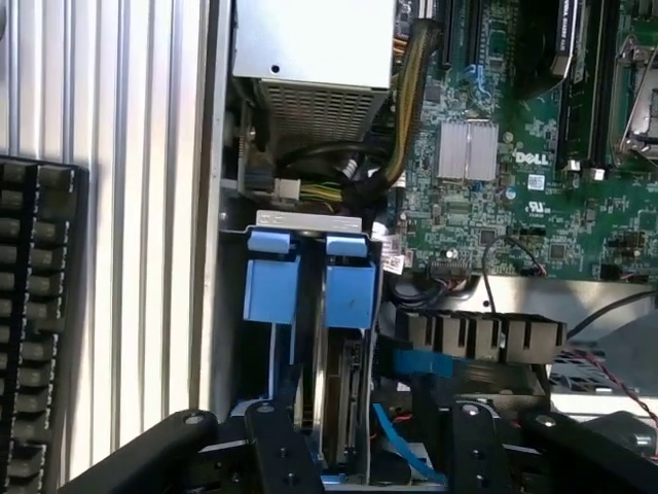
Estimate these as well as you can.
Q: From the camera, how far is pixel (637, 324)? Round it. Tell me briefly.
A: The estimated depth of pixel (637, 324) from the camera is 10 inches.
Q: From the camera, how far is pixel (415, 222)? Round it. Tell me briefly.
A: The estimated depth of pixel (415, 222) from the camera is 12 inches.
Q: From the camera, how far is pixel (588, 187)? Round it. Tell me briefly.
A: The estimated depth of pixel (588, 187) from the camera is 13 inches.
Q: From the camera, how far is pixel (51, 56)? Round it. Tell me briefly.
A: The estimated depth of pixel (51, 56) from the camera is 12 inches.
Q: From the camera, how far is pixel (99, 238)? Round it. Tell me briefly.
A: The estimated depth of pixel (99, 238) from the camera is 13 inches.
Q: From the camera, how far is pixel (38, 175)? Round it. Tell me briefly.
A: The estimated depth of pixel (38, 175) from the camera is 11 inches.
